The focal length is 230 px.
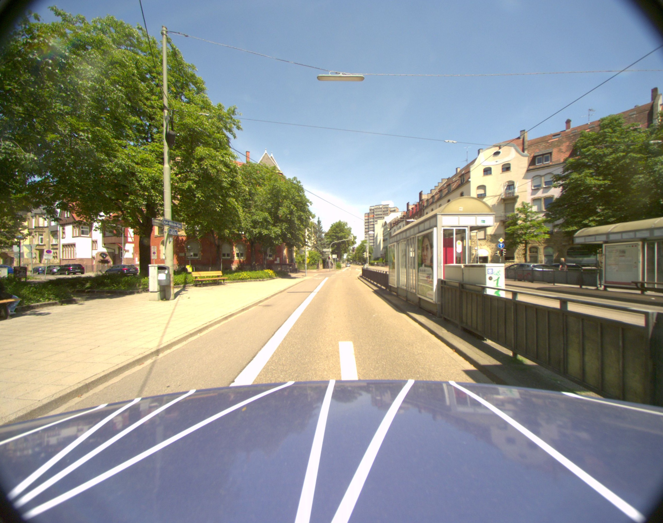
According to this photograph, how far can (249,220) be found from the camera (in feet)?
66.7

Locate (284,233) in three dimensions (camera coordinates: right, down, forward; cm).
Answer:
(-487, -302, 2324)

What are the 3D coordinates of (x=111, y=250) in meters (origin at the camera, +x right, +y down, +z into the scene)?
(-39.94, -2.47, 41.99)

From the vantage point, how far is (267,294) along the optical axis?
474 inches

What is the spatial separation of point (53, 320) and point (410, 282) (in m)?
10.1

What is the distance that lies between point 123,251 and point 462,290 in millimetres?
45441

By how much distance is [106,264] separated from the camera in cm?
4195

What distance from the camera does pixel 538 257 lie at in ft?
112

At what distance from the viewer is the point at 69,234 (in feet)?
138

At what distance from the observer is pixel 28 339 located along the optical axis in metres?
4.65

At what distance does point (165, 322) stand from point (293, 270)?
3412 cm

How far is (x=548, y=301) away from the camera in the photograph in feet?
30.9

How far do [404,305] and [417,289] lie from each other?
155 cm

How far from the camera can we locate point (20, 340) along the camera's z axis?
4.59 metres

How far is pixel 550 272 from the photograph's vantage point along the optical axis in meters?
13.2

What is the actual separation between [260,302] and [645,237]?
1422 centimetres

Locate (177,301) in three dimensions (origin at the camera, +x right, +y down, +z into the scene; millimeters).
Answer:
(-6155, 1486, 9254)

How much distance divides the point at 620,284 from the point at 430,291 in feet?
34.7

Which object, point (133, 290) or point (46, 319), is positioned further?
point (133, 290)

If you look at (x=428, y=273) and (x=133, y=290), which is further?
(x=133, y=290)

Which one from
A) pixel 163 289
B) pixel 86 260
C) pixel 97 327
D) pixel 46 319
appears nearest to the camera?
pixel 97 327

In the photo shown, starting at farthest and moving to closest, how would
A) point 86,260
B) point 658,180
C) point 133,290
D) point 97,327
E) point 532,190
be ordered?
1. point 86,260
2. point 532,190
3. point 658,180
4. point 133,290
5. point 97,327
